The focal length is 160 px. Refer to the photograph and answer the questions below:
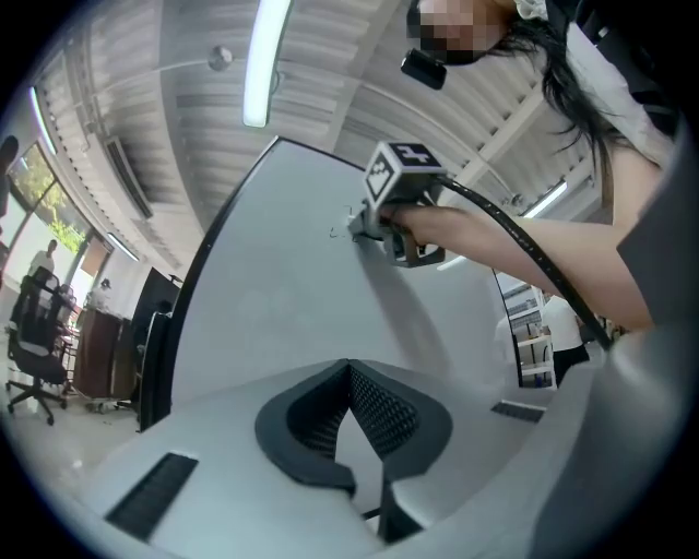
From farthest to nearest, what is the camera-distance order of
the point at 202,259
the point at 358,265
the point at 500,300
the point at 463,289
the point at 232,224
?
1. the point at 500,300
2. the point at 463,289
3. the point at 358,265
4. the point at 232,224
5. the point at 202,259

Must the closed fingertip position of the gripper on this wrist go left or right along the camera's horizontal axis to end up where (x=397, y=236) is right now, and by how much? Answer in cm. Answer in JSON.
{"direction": "right", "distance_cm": 5.7}

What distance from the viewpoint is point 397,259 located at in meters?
0.22

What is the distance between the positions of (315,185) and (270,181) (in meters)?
0.11

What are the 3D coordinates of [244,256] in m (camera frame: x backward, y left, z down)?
(-0.233, 0.165, -0.034)

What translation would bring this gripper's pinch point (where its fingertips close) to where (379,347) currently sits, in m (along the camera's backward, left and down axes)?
(-0.164, -0.046, 0.071)

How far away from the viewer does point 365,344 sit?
0.27 m

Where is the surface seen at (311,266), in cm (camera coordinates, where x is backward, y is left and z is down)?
(-28.1, 6.5, -1.8)

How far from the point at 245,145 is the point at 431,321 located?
2108mm

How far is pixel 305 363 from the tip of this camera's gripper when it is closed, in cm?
14.2

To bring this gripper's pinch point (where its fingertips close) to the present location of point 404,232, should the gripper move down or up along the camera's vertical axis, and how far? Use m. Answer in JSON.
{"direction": "up", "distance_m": 0.114}

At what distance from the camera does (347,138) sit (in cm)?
127.6

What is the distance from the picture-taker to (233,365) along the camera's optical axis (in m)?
0.17

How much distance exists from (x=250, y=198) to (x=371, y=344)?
1.179 ft

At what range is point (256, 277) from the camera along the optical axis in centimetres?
23.0

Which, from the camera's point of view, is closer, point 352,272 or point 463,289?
point 352,272

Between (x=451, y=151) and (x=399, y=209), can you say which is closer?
(x=399, y=209)

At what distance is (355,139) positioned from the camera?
1292mm

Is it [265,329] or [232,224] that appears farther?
[232,224]

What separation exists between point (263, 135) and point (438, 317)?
1.98m

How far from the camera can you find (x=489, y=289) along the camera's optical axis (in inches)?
24.89

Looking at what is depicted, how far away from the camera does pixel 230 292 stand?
20.5cm

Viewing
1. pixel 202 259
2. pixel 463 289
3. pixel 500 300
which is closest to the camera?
pixel 202 259

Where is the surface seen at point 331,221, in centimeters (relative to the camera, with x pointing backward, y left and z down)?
(-34.8, 3.8, -12.3)

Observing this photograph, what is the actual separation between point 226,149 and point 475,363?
244.6cm

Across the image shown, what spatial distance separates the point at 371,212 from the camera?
21.2 cm

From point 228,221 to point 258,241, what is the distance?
7.0 cm
